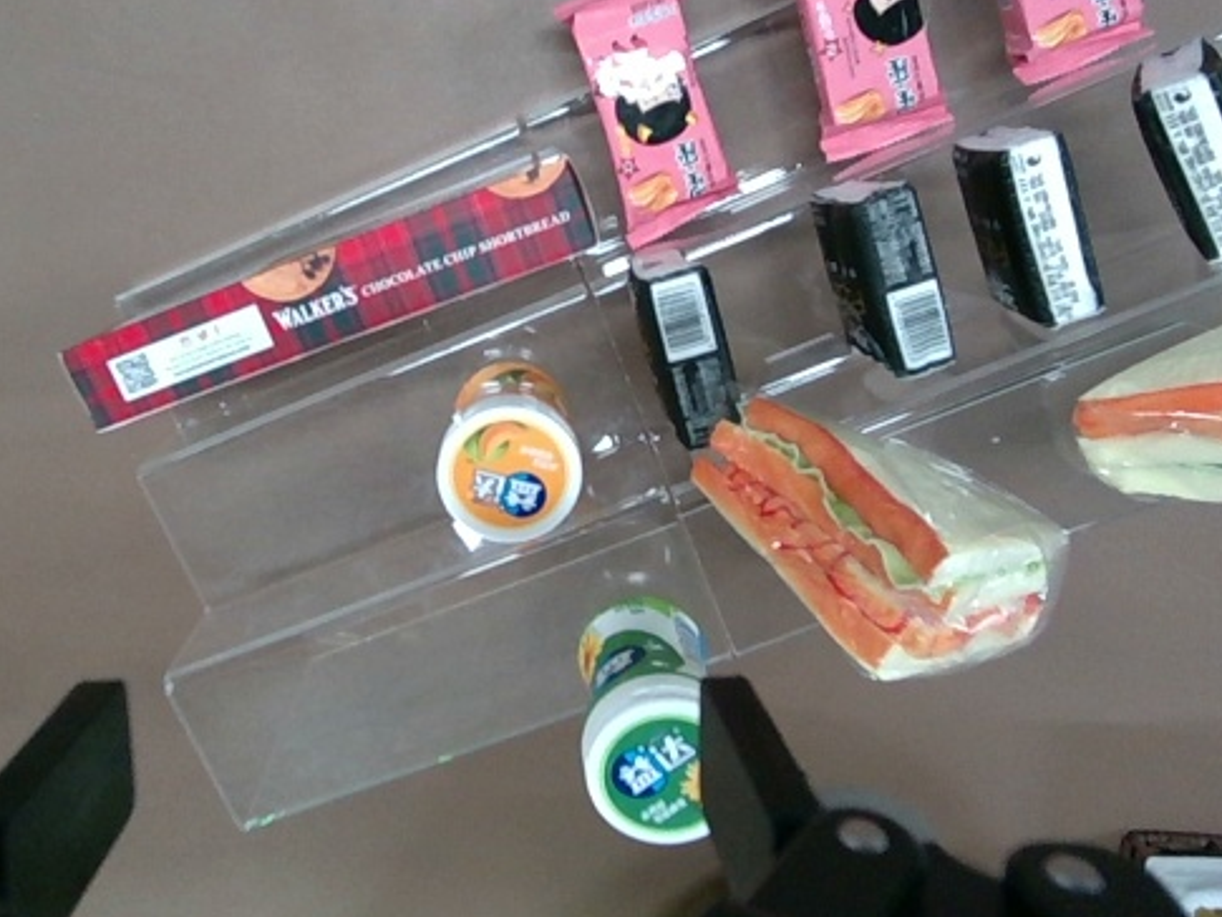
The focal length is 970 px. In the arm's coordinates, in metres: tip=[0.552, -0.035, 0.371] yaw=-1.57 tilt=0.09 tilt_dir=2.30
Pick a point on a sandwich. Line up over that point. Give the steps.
Sandwich: pixel (918, 565)
Going straight down, the gripper lands at: (505, 357)
Gap right in the image ≈ 0.127 m
Gap up in the image ≈ -0.035 m
Image right, in the arm's axes = (cos(yaw), sin(yaw)) = (cos(-1.57), sin(-1.57)) = (0.001, -1.000)
Image up, in the arm's axes = (-sin(yaw), cos(yaw)) = (1.000, 0.001)
Move = gap right * image right + gap up * image up = 0.127 * (0.001, -1.000) + (-0.035) * (1.000, 0.001) = (-0.035, -0.127) m
Target = tip + move = (0.552, -0.035) + (-0.035, -0.127) = (0.517, -0.162) m
Distance to move = sqrt((-0.035)^2 + (-0.127)^2) = 0.132 m
Lined up to begin with (within 0.02 m)? 0.132 >= 0.02, so no
